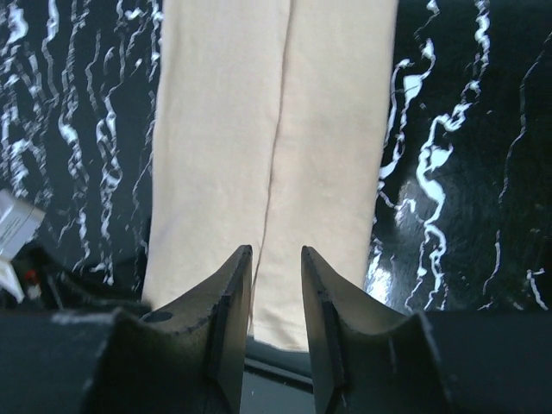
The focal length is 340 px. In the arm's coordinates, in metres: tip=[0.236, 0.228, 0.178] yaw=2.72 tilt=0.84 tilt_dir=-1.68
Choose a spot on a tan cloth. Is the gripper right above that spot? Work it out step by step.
Tan cloth: at (272, 98)
Going straight down, the gripper lands at: (336, 218)
Gap right in the image ~ -0.057 m
Gap up in the image ~ 0.107 m
Image right, in the arm's axes = (cos(yaw), sin(yaw)) = (cos(2.72), sin(2.72)) = (-0.912, 0.409)
Image up, in the arm's axes = (-sin(yaw), cos(yaw)) = (-0.409, -0.912)
Move = gap right * image right + gap up * image up = -0.057 * (-0.912, 0.409) + 0.107 * (-0.409, -0.912) = (0.008, -0.121) m
New position = tip + move = (0.236, 0.228) + (0.008, -0.121) = (0.244, 0.107) m
Distance to move = sqrt(0.008**2 + (-0.121)**2) = 0.121 m
Lined up (within 0.02 m)? 0.121 >= 0.02, so no
